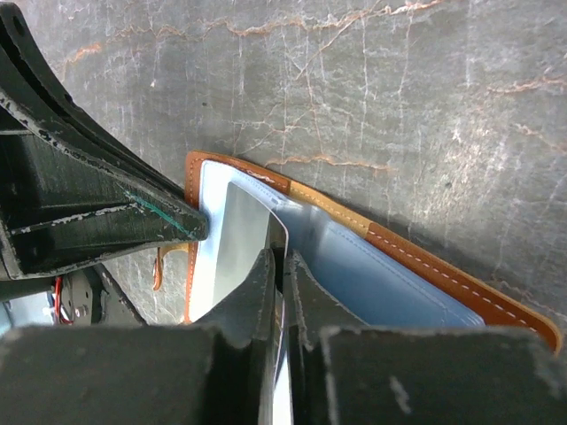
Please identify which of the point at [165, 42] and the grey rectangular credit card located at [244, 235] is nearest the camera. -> the grey rectangular credit card located at [244, 235]
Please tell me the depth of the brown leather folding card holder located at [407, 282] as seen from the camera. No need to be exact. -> 0.12m
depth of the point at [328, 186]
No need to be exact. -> 0.14m
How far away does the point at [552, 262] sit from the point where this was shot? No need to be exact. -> 0.10m
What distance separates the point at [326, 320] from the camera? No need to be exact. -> 0.08m
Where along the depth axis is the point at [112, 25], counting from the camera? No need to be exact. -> 0.25m
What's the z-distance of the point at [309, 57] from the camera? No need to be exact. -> 0.14m
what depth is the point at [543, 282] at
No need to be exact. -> 0.10m
